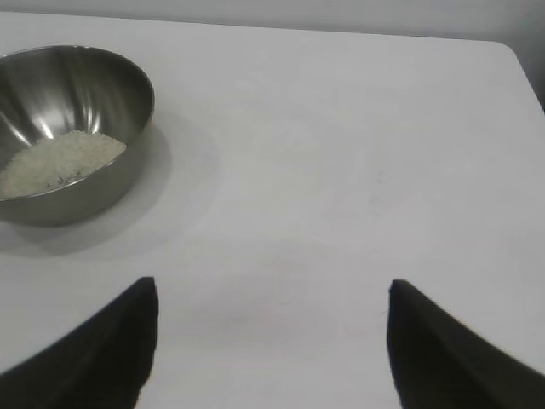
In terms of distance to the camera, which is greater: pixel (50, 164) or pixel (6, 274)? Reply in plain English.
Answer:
Measured from the camera, the farther of pixel (50, 164) and pixel (6, 274) is pixel (50, 164).
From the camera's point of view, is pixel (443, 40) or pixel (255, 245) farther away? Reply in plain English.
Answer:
Checking pixel (255, 245) against pixel (443, 40), the farther from the camera turns out to be pixel (443, 40).
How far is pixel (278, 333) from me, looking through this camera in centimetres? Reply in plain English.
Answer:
Measured from the camera, pixel (278, 333) is 34.1 centimeters away.
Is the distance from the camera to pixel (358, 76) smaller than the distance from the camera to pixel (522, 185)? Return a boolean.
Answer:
false
